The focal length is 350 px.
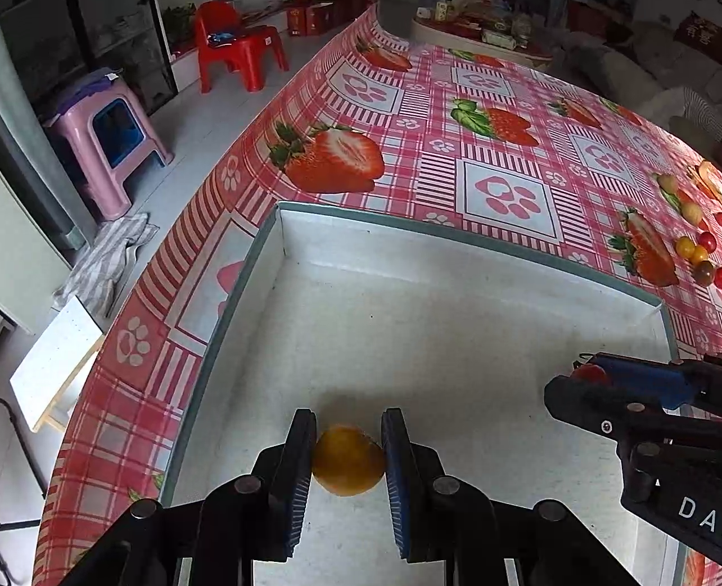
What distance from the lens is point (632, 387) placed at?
117 millimetres

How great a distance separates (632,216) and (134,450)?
37.0 cm

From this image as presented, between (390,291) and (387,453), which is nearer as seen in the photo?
(387,453)

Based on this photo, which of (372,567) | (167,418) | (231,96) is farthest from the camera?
(231,96)

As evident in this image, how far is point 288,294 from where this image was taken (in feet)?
0.529

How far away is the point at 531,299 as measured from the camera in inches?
6.25

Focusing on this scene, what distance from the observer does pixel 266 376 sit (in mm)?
138

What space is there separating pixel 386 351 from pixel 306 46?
270.0 cm

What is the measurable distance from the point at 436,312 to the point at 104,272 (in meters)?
1.080

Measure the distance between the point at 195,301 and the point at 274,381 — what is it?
5.0cm

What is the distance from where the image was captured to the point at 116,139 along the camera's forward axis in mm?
933

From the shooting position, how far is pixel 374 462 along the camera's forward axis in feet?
0.328

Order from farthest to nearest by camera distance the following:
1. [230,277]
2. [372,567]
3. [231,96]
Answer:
[231,96], [230,277], [372,567]

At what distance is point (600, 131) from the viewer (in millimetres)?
322

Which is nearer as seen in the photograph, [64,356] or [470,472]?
[470,472]

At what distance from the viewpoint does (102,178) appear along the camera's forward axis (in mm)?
885

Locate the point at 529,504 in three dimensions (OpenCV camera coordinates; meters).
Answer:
(0.071, 0.084, 0.111)

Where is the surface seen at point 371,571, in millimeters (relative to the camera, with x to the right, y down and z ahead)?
(5, 99, 96)

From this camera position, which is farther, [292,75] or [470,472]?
[292,75]

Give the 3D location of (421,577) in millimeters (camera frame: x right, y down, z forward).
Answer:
(24, 103, 94)

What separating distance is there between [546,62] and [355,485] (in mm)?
1956

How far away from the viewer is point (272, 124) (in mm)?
191

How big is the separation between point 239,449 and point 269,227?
9.3cm
